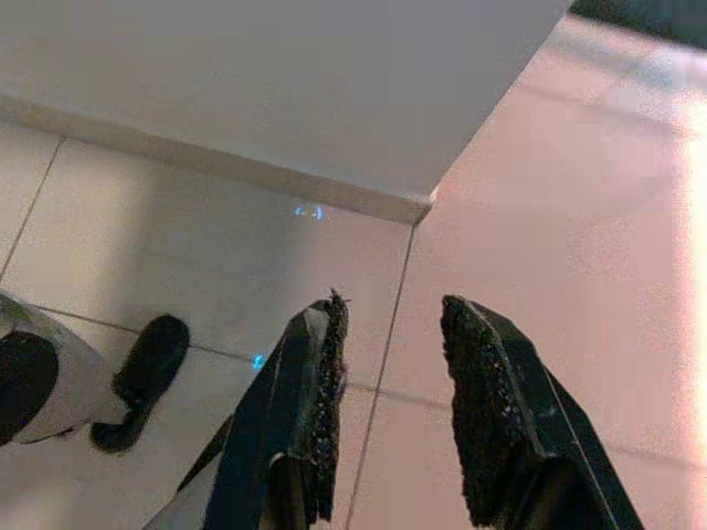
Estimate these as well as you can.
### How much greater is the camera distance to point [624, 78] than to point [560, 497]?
About 0.861m

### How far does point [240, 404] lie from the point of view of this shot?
About 0.074m

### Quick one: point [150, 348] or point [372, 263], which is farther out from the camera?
Point [372, 263]

